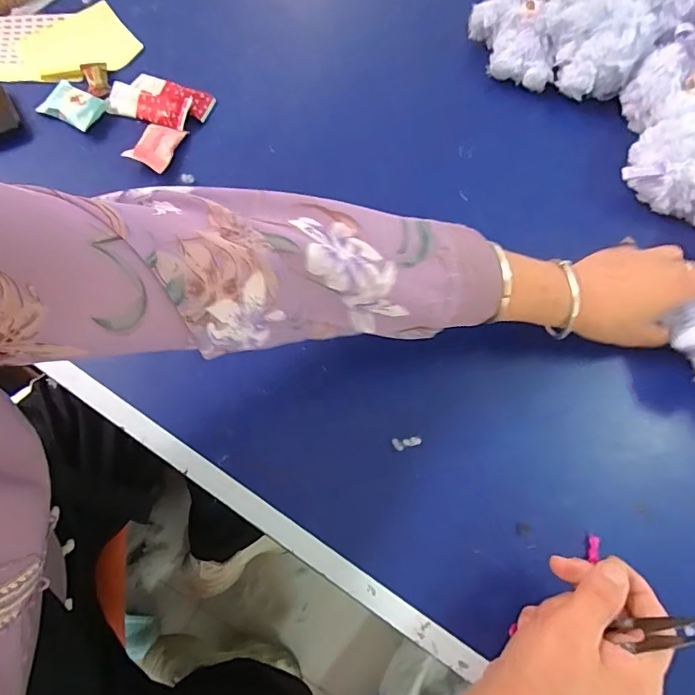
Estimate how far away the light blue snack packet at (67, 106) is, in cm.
49.7
